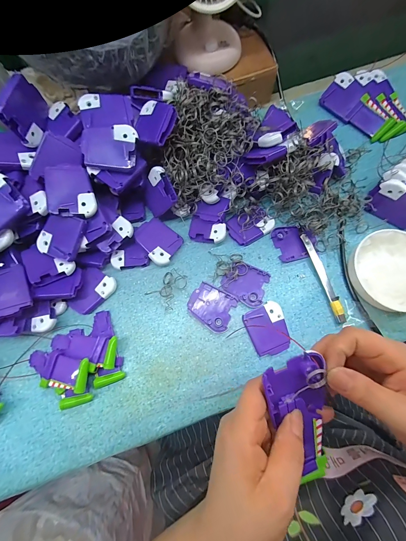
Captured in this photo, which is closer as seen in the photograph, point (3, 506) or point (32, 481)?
point (32, 481)

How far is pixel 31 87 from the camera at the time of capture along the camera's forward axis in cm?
28.0

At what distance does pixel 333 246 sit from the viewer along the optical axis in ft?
1.121

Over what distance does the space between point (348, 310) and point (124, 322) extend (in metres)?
0.299

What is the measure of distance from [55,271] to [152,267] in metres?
0.120

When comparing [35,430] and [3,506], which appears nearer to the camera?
[35,430]

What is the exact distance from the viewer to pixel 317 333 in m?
0.315

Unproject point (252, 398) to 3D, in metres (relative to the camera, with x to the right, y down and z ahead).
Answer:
(0.038, 0.097, 0.184)

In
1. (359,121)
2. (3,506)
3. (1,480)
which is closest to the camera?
(1,480)

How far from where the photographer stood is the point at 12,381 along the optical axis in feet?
1.002

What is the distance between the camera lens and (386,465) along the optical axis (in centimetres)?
23.7

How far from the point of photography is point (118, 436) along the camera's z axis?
0.933ft

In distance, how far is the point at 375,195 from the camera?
1.084 feet

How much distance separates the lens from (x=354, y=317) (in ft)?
1.029

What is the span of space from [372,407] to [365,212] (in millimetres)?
275

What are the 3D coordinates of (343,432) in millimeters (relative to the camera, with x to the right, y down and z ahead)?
(174, 201, 299)

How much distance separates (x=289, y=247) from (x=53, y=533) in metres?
0.827

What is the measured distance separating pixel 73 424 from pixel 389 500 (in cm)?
32.1

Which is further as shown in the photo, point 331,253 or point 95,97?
point 331,253

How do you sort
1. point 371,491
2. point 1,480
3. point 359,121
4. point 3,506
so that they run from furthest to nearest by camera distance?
point 3,506, point 359,121, point 1,480, point 371,491

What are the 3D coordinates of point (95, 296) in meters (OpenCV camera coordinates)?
(-0.146, 0.036, 0.326)

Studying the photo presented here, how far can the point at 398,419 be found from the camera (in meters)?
0.171

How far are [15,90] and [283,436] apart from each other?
1.388ft
